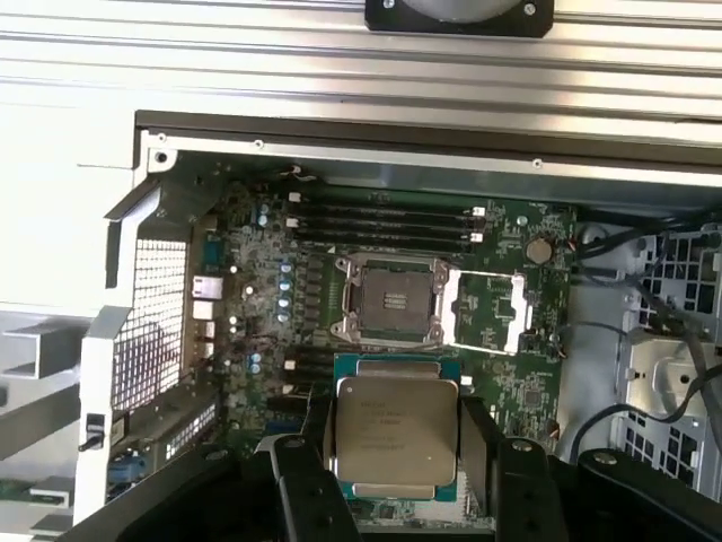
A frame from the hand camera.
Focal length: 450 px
Quick one: depth of point column 675, row 390 (centimeters)? Format: JSON -> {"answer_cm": 28.5}
So how far is the cpu @ column 397, row 438 from point column 503, row 356 (centimeters)? Format: JSON -> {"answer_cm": 23.8}
Do you think the cpu @ column 397, row 438 or point column 683, row 407 is closer to the camera? Format: JSON -> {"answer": "cpu @ column 397, row 438"}
